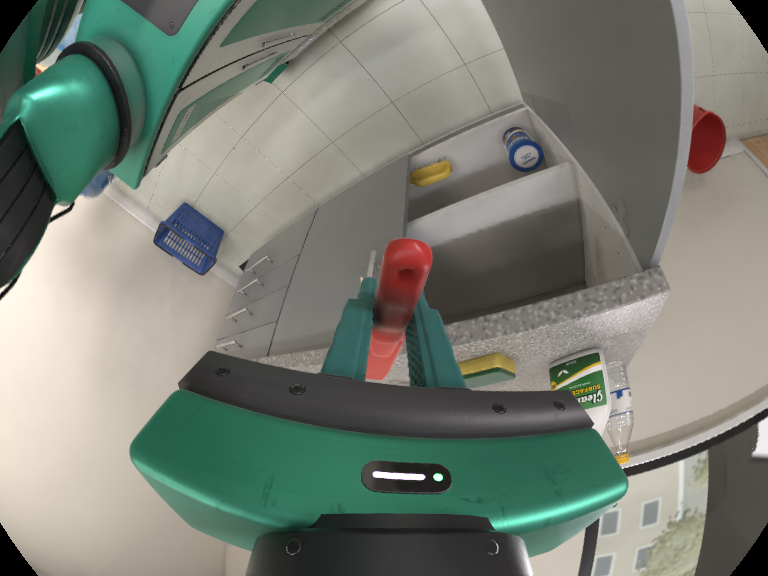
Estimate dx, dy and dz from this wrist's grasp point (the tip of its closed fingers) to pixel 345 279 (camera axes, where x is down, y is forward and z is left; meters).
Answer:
(-0.027, 0.471, 0.102)

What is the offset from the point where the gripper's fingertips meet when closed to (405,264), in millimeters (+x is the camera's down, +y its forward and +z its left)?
(-15, -102, -4)

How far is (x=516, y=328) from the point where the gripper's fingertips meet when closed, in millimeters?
212

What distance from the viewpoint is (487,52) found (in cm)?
60.9

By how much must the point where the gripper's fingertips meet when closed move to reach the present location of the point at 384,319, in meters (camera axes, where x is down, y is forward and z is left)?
(0.012, -0.058, 0.005)

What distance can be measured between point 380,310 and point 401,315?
0.038 ft

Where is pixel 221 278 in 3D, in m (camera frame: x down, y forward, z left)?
(-0.071, 1.785, 1.219)

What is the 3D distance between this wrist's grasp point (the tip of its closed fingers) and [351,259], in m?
0.517

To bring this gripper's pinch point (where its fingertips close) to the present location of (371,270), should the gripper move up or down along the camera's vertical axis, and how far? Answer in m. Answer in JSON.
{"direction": "up", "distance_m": 0.042}

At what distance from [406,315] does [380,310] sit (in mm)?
14

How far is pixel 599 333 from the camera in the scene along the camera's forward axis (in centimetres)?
30.5

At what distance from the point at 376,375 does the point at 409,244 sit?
0.828 feet

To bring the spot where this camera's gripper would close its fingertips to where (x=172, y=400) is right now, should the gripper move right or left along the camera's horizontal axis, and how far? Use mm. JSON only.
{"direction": "left", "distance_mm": 60}

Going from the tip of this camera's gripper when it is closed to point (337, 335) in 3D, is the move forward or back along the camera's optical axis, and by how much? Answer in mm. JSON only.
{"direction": "back", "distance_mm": 89}

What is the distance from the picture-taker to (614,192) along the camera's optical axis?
28.9 cm

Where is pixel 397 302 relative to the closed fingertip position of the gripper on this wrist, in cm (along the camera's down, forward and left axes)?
(0.1, -8.0, -0.1)

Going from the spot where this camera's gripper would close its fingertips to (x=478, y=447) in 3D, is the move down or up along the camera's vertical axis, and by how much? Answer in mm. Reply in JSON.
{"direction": "down", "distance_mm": 33}

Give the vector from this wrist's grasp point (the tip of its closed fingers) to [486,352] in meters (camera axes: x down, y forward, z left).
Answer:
(0.092, 0.173, -0.149)

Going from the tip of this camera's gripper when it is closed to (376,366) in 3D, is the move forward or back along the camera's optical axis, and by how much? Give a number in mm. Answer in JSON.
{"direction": "forward", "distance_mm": 72}

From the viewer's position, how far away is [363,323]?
0.133 m
